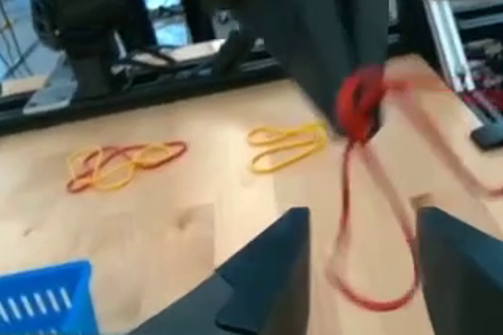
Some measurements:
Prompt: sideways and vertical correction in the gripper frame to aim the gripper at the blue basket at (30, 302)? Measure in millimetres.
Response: left: 166 mm, down: 114 mm

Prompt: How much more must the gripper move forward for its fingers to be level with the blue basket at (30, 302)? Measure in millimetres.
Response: 130 mm

